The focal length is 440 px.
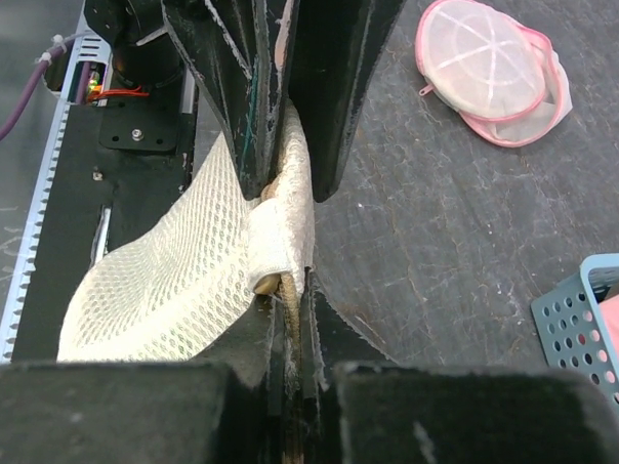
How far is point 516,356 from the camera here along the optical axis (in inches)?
15.37

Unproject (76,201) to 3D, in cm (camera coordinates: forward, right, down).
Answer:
(38.0, -20.3, -2.7)

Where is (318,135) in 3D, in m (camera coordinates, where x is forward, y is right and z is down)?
(0.150, 0.003, -0.033)

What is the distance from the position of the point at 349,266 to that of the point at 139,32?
0.260 metres

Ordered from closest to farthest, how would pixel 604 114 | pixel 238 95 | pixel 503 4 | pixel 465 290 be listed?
1. pixel 238 95
2. pixel 465 290
3. pixel 604 114
4. pixel 503 4

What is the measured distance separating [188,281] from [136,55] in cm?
29.5

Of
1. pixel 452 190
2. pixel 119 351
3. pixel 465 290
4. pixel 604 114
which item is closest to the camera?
pixel 119 351

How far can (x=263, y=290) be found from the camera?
0.122m

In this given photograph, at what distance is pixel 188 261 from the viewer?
0.618 ft

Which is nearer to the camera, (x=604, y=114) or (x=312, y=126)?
(x=312, y=126)

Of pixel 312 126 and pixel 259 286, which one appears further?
pixel 312 126

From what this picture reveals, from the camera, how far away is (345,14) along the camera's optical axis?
5.40 inches

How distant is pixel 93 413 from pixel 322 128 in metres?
0.128

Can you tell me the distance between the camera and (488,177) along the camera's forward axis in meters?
0.467

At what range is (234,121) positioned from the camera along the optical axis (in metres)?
0.146

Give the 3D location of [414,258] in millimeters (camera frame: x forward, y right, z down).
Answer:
(414, 98, 25)

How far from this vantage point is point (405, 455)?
3.0 cm

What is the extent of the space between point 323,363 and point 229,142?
0.094 m

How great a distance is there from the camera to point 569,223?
1.504ft

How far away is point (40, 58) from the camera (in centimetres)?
43.6

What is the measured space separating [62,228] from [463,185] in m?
0.381

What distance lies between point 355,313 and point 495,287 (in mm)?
139

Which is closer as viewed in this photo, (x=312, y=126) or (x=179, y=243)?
(x=312, y=126)
